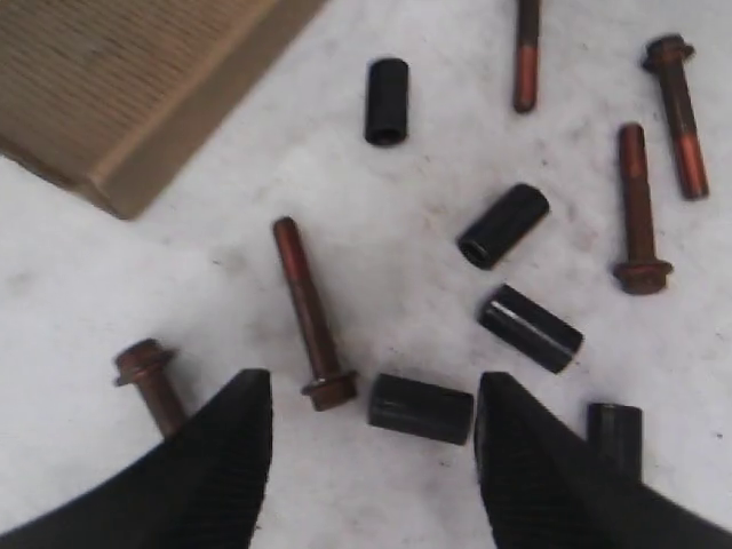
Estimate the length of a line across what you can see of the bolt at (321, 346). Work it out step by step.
Real size ≈ 6.1 cm
Opposite edges: (303, 246), (332, 407)
Apparent size = √((332 − 303)² + (407 − 246)²) = 164 px
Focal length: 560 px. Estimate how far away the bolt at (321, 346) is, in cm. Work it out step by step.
Depth = focal length × real size ÷ apparent size = 560 × 6.1 ÷ 164 = 20.8 cm
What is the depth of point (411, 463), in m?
0.196
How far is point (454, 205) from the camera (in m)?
0.227
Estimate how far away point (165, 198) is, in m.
0.223
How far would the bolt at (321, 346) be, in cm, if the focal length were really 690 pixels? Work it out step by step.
Depth = focal length × real size ÷ apparent size = 690 × 6.1 ÷ 164 = 25.7 cm
